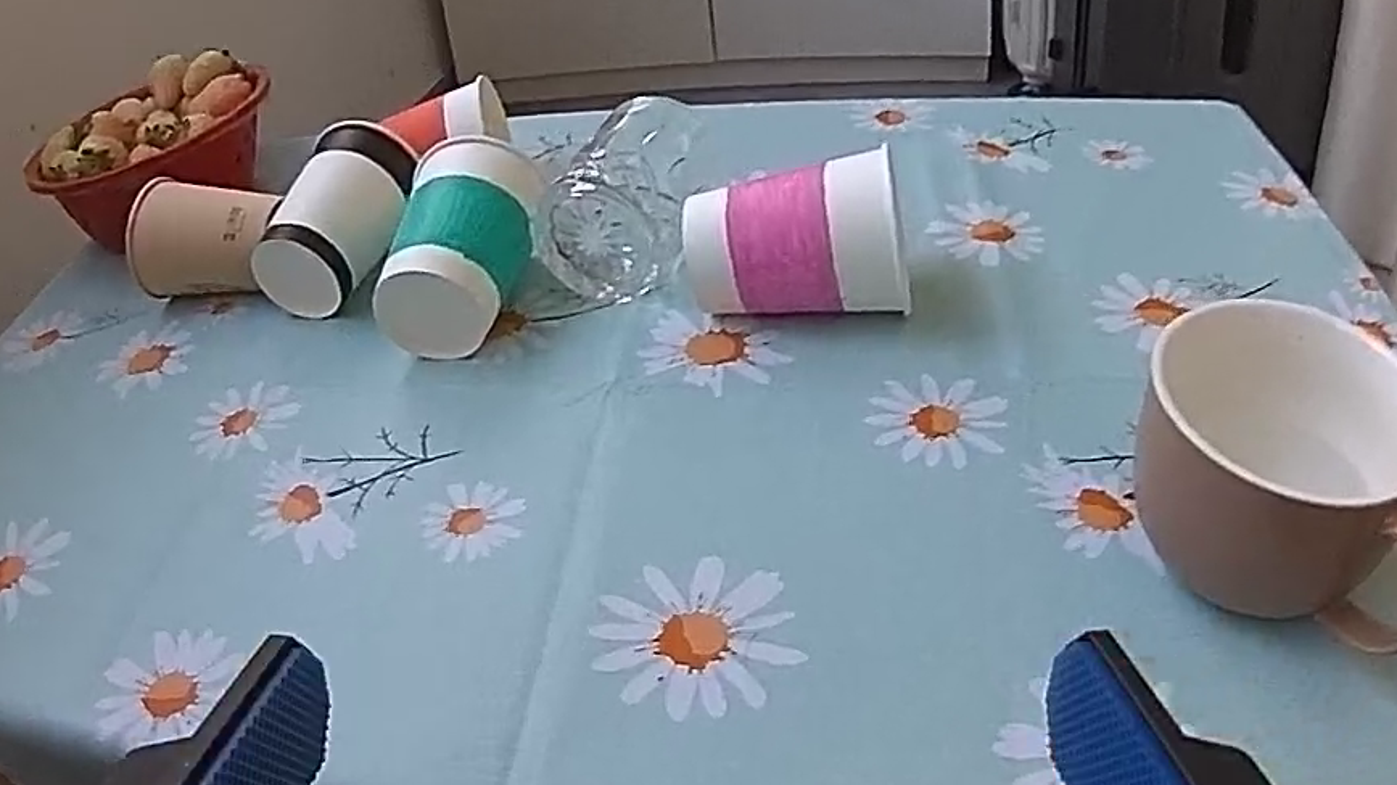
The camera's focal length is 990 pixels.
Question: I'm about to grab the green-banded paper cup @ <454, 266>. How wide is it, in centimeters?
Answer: 6.1 centimeters.

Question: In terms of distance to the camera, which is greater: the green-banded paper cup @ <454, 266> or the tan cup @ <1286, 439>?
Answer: The green-banded paper cup.

